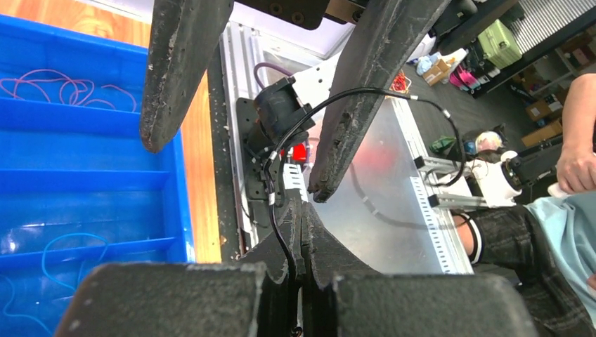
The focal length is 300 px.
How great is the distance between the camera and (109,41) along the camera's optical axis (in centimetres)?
37.9

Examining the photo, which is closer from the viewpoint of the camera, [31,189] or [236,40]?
[31,189]

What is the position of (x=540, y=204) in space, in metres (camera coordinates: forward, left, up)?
(0.915, -0.723, -0.101)

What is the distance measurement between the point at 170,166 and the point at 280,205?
0.19 meters

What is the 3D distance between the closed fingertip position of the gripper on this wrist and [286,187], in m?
0.39

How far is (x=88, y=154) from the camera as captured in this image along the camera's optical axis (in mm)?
385

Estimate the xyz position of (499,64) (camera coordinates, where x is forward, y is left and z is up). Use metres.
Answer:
(3.523, -2.293, 1.248)

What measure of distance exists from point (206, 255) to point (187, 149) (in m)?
0.17

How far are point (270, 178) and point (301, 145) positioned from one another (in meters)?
0.12

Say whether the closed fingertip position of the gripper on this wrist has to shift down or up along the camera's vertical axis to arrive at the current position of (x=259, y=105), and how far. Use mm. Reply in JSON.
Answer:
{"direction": "up", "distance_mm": 112}

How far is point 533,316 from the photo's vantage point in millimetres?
756

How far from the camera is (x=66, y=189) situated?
348 millimetres

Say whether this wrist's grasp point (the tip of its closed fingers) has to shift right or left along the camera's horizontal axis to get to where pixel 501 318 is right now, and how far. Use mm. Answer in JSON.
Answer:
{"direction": "right", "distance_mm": 22}

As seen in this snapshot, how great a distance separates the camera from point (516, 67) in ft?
12.11

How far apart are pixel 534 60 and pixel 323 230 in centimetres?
472.5

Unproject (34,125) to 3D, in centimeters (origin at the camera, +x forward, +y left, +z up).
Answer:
(35.3, 31.7, 5.4)

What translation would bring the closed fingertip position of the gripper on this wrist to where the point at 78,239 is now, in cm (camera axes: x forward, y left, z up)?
(19.1, 25.4, -6.0)

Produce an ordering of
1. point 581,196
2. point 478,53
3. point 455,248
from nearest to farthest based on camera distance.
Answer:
point 455,248
point 581,196
point 478,53

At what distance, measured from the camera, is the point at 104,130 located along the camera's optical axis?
39.5 centimetres

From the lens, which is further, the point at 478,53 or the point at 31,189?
the point at 478,53

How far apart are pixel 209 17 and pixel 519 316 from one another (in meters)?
0.09

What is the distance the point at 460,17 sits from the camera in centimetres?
37.9

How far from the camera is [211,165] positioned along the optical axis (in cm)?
48.4

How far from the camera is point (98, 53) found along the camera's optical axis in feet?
1.25

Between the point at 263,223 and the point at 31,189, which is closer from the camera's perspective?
the point at 31,189

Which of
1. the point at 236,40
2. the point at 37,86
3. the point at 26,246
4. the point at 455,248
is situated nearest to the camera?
the point at 26,246

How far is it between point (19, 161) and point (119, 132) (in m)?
0.11
